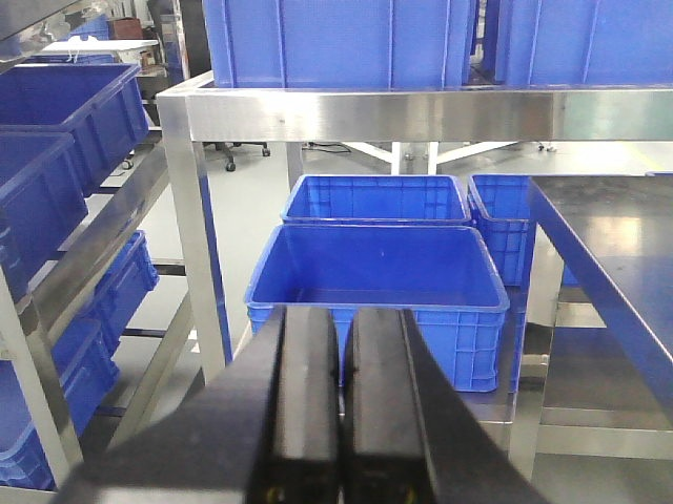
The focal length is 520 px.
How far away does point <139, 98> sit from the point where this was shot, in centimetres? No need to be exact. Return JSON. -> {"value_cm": 116}
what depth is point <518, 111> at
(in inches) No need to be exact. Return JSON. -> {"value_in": 24}
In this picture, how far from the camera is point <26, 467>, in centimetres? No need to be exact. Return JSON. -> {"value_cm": 89}
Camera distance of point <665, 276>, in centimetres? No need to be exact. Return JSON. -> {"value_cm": 43}
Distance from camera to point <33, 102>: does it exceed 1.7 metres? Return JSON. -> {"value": false}
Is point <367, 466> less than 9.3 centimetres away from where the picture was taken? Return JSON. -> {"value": true}
